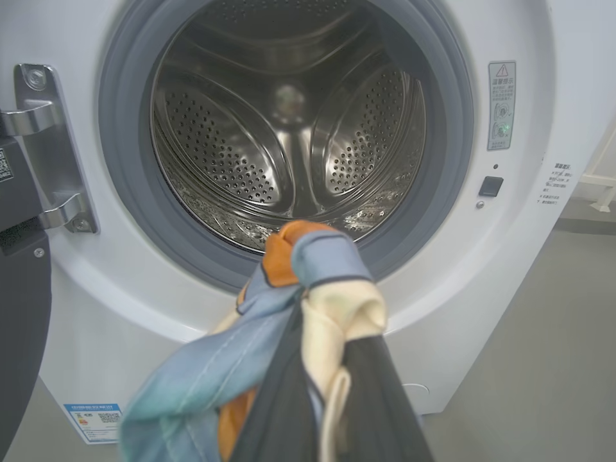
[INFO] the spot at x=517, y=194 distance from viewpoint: 31 cm
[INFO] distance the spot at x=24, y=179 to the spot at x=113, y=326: 18 cm
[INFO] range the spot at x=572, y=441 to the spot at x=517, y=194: 53 cm
